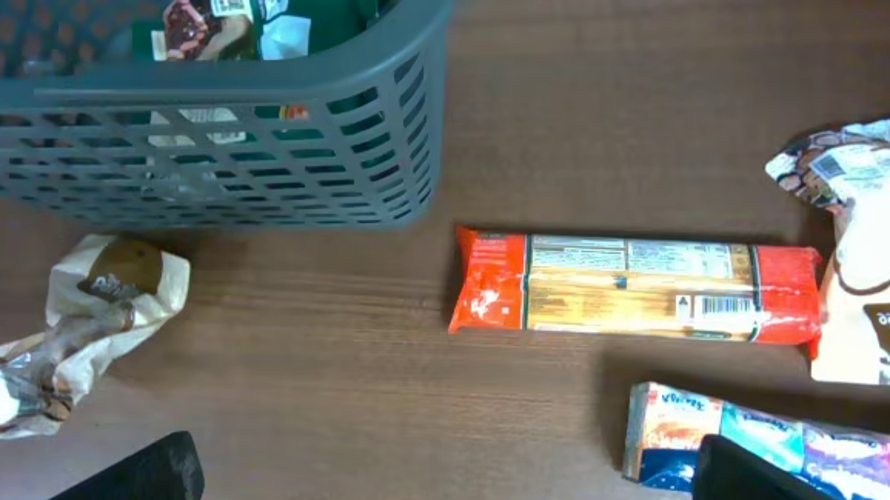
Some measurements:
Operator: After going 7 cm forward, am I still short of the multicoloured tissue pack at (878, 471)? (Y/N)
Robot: Y
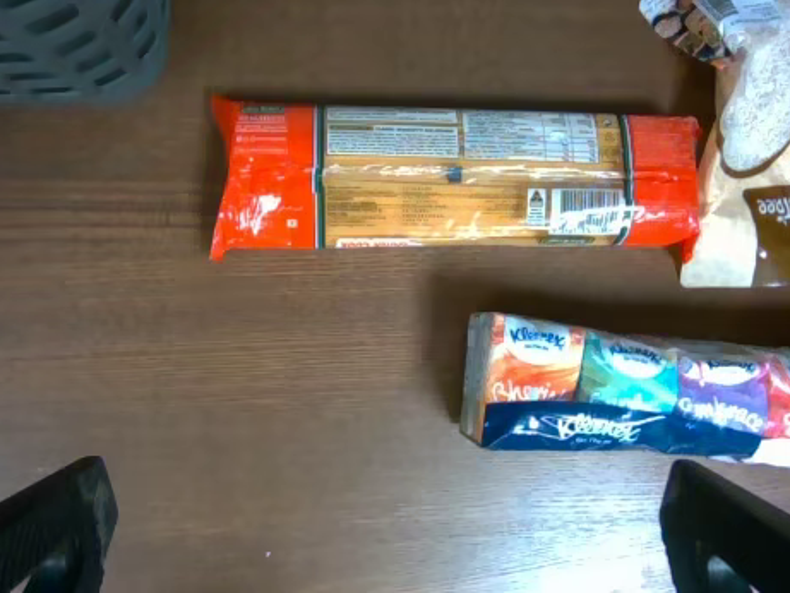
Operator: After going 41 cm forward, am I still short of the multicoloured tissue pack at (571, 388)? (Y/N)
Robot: N
